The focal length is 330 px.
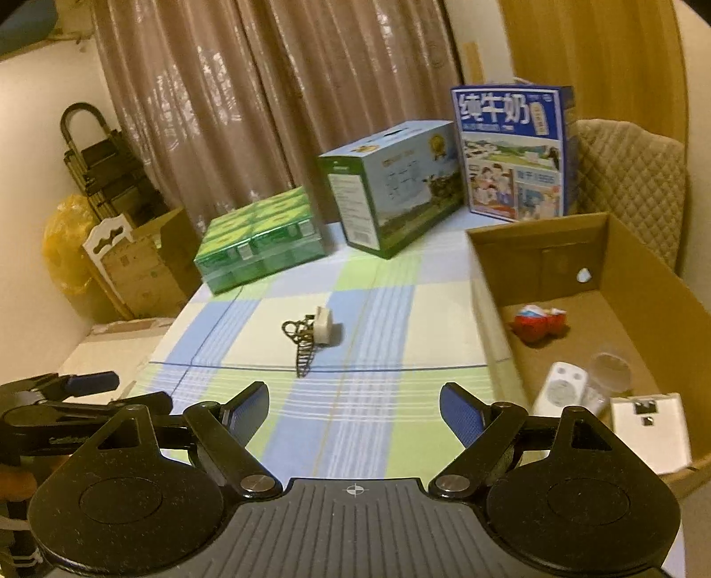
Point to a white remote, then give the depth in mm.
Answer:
(559, 389), 269 mm

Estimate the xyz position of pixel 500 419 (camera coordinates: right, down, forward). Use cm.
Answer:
(4.0, 3.0, 8.1)

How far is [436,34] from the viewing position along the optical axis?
3.326 feet

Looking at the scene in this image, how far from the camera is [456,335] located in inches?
16.99

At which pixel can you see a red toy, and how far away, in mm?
(535, 326), 352 mm

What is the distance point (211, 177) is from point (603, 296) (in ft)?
5.999

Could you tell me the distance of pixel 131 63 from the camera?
1164 millimetres

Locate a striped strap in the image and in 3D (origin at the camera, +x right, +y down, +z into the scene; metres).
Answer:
(304,353), at (-0.072, 0.064, 0.473)

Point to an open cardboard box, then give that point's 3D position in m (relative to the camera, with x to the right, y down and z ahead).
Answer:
[622, 285], at (0.352, -0.030, 0.332)

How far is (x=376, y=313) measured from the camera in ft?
1.672

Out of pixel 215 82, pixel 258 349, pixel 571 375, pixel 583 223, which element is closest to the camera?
pixel 571 375

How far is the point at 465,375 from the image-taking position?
1.237 feet

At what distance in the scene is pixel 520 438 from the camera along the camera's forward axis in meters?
0.077

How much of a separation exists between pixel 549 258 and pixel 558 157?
220 millimetres

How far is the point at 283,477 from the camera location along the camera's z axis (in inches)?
12.92

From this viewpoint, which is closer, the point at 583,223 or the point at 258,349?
the point at 583,223

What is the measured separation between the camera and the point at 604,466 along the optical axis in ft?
0.168

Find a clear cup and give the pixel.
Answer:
(611,370)

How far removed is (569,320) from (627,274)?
4.16 inches

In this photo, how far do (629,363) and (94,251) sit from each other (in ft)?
5.947

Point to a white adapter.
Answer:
(648, 429)

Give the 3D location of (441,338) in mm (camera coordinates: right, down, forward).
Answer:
(116, 40, 435)
